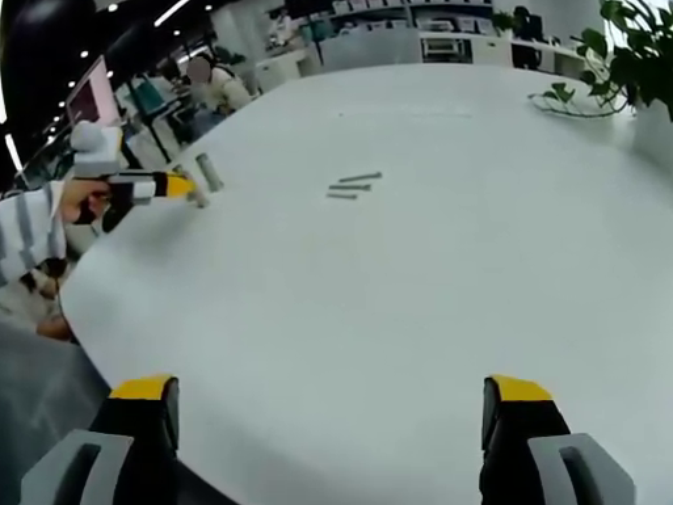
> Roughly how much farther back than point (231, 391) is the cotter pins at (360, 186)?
14.1 cm behind.
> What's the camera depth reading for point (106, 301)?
It's about 29.9 cm away.
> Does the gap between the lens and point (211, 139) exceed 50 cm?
yes
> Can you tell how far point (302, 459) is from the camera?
Close to 13.7 cm.
